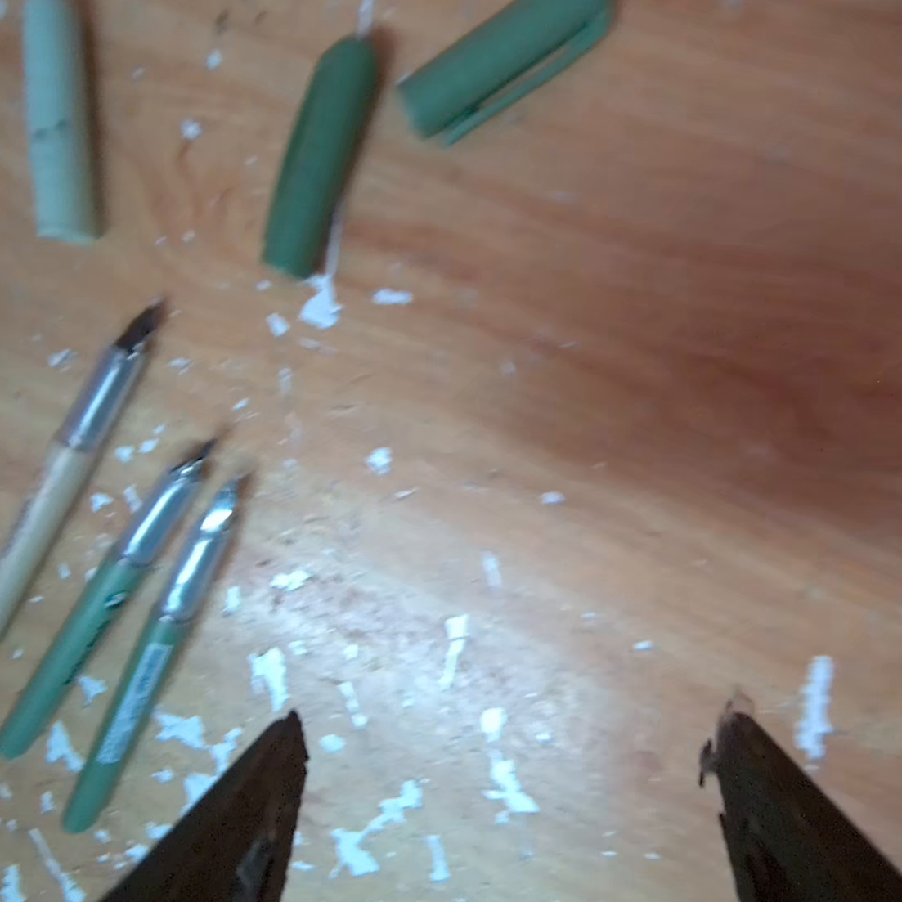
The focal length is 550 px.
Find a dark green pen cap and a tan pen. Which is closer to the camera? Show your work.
Dark green pen cap: pixel (342, 90), depth ≈ 13.9 cm
Tan pen: pixel (91, 420), depth ≈ 16.0 cm
Compare the depths: 13.9 < 16.0
Closer to the camera: dark green pen cap
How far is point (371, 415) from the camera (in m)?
0.158
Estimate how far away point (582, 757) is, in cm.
16.3
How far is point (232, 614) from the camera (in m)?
0.170
